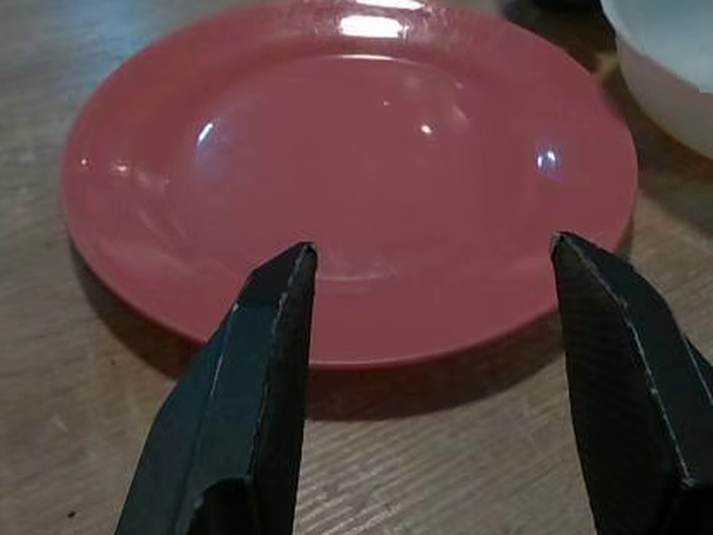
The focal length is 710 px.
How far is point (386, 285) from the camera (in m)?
0.222
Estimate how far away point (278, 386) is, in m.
0.077
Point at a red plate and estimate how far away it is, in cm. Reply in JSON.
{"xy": [413, 136], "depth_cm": 28.6}
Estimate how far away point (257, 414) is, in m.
0.070
